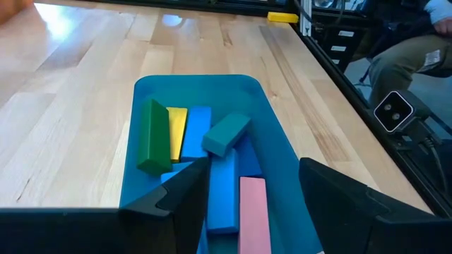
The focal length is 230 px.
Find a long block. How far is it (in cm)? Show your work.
Location: (224, 136)
Opposite edges: (216, 125), (236, 141)
Size in pixels = sqrt((236 - 216)**2 + (141 - 125)**2) = 26 px
True size ~ 2.5 cm
Depth = focal length * true size / size in pixels = 230 * 2.5 / 26 = 22.1 cm
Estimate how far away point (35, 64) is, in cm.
33.3
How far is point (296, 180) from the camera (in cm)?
17.8
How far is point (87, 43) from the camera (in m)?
0.394
